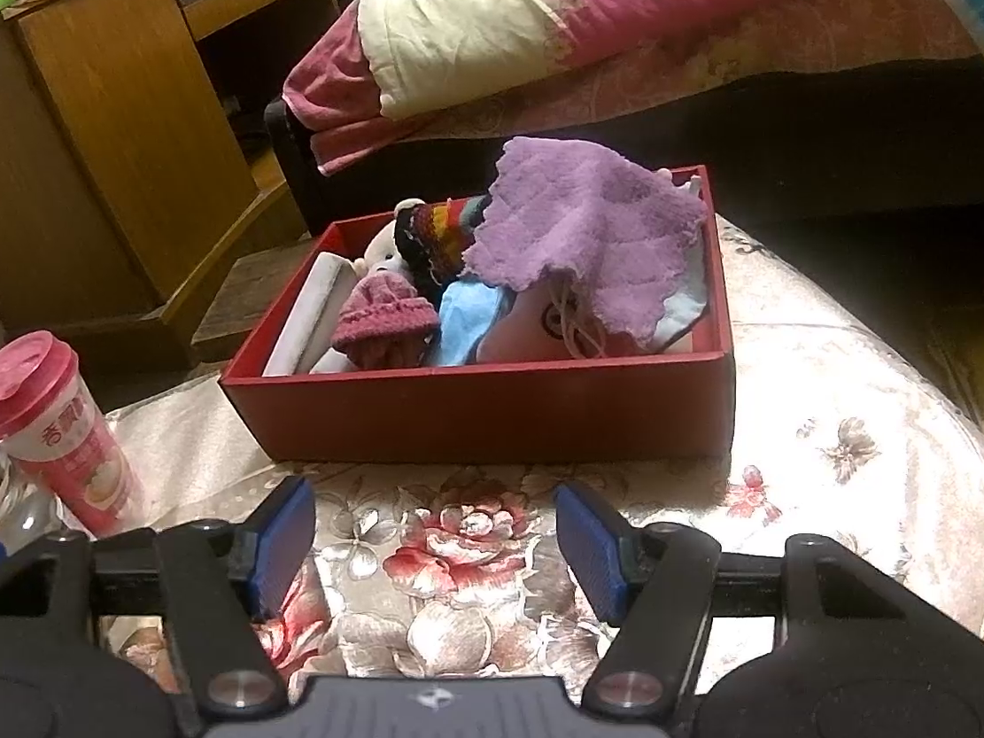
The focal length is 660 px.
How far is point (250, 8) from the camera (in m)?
1.132
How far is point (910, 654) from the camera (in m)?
0.052
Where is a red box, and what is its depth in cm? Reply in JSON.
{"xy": [623, 406], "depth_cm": 30.5}
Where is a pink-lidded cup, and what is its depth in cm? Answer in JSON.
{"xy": [27, 398], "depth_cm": 31.5}
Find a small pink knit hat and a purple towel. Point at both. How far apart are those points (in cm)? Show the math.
Small pink knit hat: pixel (386, 322), depth: about 35.2 cm
Purple towel: pixel (573, 210), depth: about 32.5 cm
Gap in the image plane: about 11.1 cm
Depth gap = 35.2 - 32.5 = 2.7 cm
Total distance = sqrt(gap in the image plane^2 + depth gap^2) = sqrt(11.1^2 + 2.7^2) = 11.4 cm
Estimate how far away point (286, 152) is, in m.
0.648
